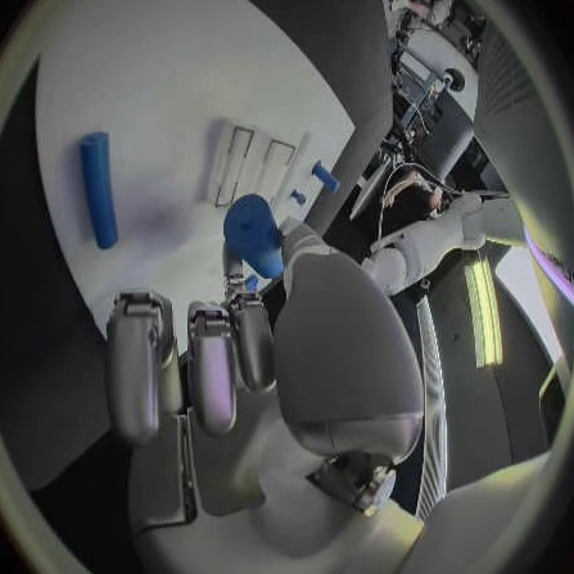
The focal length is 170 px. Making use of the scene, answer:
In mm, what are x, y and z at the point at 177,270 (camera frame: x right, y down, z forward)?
(-104, -13, 146)

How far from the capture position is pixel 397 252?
0.357 metres

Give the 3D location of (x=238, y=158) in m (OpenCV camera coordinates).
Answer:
(-0.036, -0.079, 0.116)

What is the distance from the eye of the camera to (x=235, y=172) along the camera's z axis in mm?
123

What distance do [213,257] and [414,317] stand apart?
3.151m

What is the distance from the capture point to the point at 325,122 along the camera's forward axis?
183mm

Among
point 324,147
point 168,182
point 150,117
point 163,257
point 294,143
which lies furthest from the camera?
point 324,147

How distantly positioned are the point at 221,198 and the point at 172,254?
2.29 inches

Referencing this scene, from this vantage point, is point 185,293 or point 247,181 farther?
point 185,293

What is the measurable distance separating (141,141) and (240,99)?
0.220ft

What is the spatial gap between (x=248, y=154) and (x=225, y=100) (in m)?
0.042

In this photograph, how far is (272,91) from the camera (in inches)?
3.95

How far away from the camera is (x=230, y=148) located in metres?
0.105

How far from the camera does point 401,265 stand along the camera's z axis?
35.1 centimetres

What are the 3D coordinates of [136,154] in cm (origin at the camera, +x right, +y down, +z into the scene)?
(-7.8, -5.6, 5.9)

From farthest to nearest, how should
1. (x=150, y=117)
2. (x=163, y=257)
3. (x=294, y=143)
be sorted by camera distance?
(x=294, y=143) > (x=163, y=257) > (x=150, y=117)

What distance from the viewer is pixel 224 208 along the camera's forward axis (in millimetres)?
151

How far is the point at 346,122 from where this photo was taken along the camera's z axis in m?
0.222

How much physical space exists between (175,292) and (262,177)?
0.428 ft

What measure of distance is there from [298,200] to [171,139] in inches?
7.15

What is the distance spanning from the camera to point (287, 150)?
14.5 cm

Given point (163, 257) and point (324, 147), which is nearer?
point (163, 257)

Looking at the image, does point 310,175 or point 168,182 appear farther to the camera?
point 310,175
